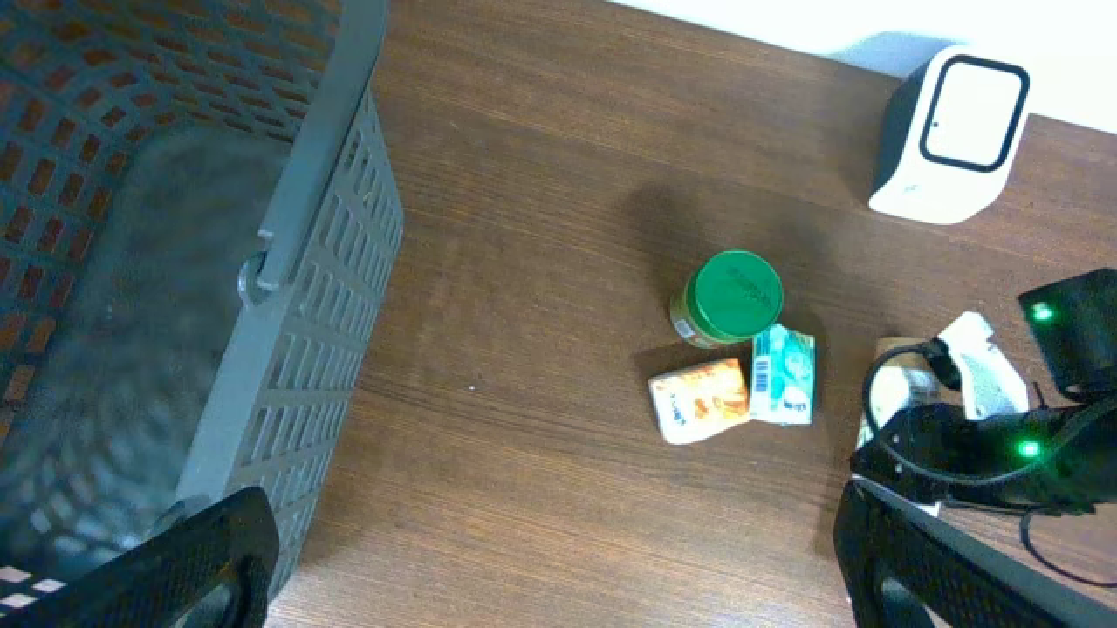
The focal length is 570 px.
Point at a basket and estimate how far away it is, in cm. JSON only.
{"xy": [203, 215], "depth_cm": 46.5}
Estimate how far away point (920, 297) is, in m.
0.513
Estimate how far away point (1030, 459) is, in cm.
33.6
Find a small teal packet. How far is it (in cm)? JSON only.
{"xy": [781, 400], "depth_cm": 45.0}
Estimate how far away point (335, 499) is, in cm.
46.2
